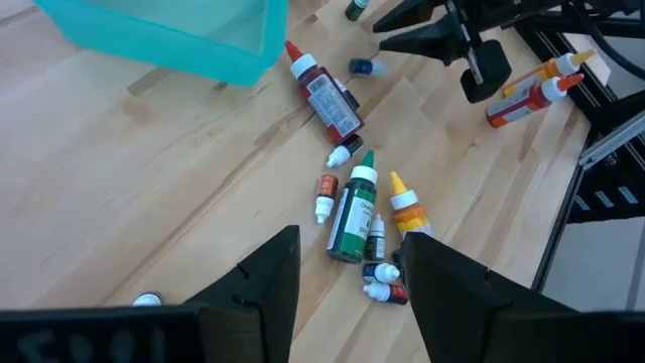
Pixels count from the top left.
If fog creeps into the image from the bottom edge, which of the red bottle at pixel 320,91 or the yellow-orange bottle at pixel 410,217 is swallowed first? -> the yellow-orange bottle
Which half of the frame is the better place to drop a tool that must not touch the translucent teal tray at pixel 200,50, right or left? -> right
